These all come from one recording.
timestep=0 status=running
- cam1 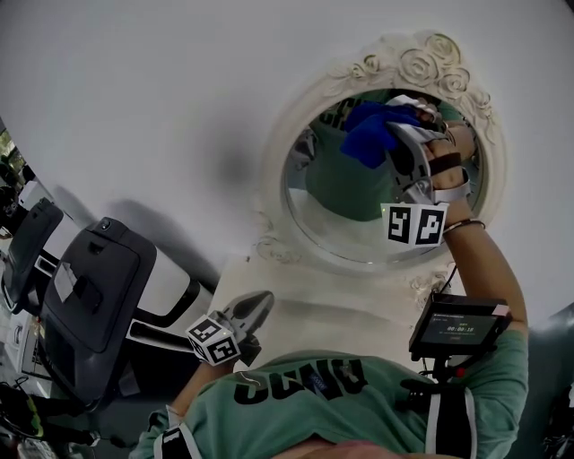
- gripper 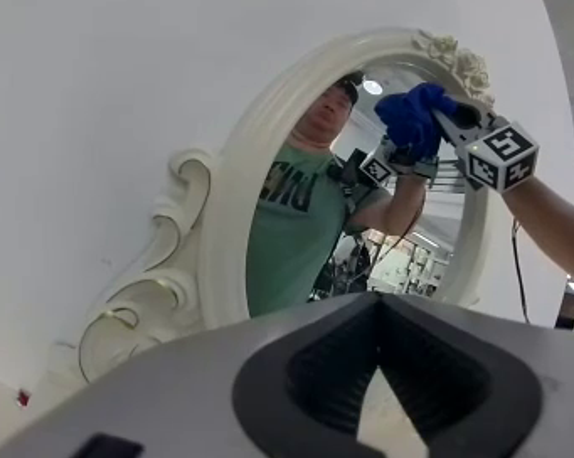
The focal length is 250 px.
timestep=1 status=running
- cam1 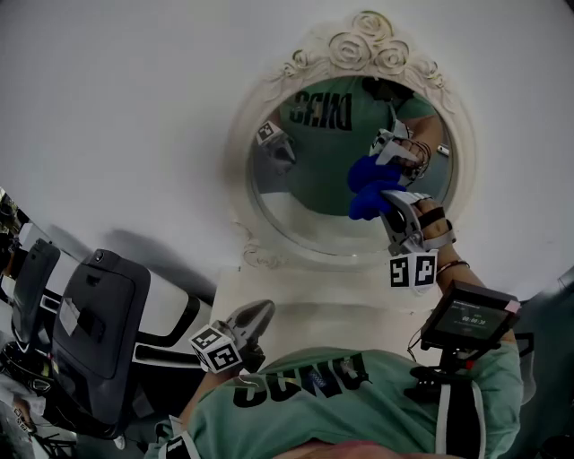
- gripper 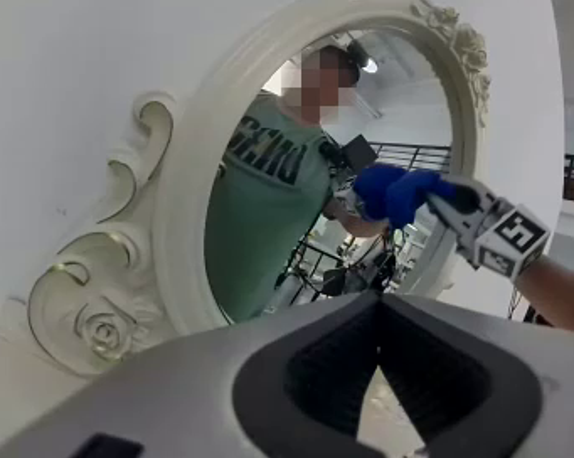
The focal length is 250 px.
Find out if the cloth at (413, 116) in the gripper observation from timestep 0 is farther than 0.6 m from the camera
No.

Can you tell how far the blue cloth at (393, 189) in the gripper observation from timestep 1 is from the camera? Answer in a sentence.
The camera is 0.349 m from the blue cloth at (393, 189) in the gripper observation from timestep 1.

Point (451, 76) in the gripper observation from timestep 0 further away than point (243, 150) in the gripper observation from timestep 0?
Yes.

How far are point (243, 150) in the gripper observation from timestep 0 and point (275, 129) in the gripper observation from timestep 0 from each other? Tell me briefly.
~0.042 m

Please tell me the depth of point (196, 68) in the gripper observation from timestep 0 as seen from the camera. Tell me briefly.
Estimated at 0.251 m.

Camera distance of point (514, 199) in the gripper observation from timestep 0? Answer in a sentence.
Its depth is about 0.301 m.

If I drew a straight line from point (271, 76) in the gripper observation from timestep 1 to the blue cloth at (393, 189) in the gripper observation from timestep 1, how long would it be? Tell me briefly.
Estimated: 0.231 m.

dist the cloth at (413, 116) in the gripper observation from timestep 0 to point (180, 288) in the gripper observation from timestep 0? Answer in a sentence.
That's roughly 0.389 m.

